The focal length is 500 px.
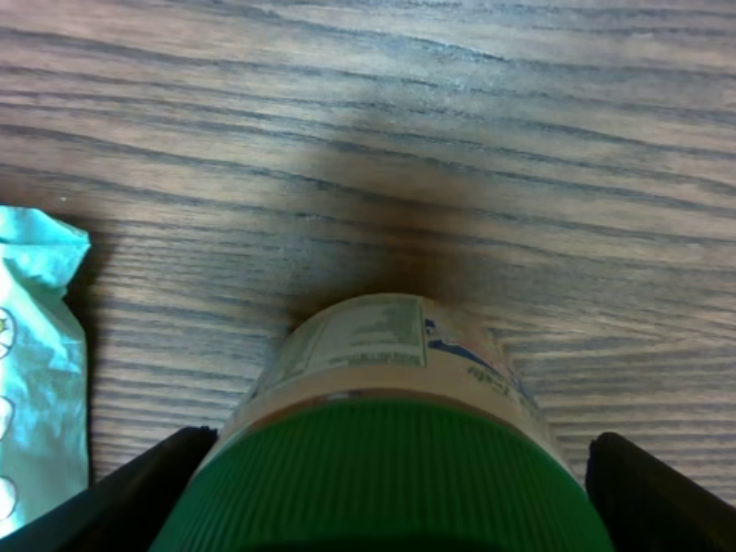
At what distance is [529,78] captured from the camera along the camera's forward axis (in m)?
0.113

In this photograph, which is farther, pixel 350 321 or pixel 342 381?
pixel 350 321

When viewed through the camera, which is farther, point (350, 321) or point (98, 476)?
point (98, 476)

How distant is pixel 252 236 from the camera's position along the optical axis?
125mm

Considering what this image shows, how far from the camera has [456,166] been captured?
118 millimetres

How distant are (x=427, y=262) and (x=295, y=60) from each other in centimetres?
5.7

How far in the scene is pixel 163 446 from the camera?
8.5 centimetres

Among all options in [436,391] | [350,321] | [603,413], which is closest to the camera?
[436,391]

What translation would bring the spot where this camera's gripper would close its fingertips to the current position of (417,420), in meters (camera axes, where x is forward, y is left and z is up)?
(-0.028, 0.000, 0.015)

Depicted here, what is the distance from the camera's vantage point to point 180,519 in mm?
62

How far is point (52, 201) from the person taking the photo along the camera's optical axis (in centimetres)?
12.7

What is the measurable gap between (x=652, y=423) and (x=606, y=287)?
0.041 meters

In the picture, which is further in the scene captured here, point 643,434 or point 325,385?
point 643,434

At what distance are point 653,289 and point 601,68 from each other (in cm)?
5.6

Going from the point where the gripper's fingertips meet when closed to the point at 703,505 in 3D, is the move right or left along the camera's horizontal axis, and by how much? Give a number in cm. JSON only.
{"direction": "right", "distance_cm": 3.7}

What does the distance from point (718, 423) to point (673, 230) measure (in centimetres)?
5.6

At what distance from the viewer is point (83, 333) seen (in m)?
0.127

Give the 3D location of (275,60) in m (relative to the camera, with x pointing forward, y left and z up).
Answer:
(0.116, 0.021, 0.050)

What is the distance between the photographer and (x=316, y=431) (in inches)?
2.60

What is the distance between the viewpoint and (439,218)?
0.398 ft

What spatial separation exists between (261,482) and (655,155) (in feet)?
0.368

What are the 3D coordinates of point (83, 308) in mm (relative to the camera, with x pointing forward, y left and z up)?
(132, 72, -8)

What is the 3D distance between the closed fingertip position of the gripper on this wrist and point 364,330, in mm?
25

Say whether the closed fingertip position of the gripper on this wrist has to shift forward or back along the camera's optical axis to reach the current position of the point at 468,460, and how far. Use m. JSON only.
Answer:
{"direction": "back", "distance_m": 0.033}

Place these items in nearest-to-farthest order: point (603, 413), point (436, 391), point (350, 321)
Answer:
1. point (436, 391)
2. point (350, 321)
3. point (603, 413)

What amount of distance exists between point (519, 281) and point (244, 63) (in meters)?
0.084

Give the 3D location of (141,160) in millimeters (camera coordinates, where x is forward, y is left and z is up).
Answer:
(123, 54, 28)
